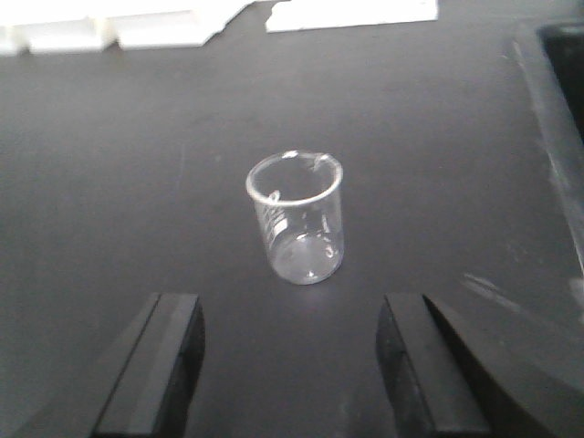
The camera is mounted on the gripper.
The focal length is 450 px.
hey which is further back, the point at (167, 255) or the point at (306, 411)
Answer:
The point at (167, 255).
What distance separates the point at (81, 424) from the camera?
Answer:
~70 millimetres.
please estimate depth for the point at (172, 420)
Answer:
~84 millimetres.
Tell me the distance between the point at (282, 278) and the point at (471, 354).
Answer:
~172 millimetres.
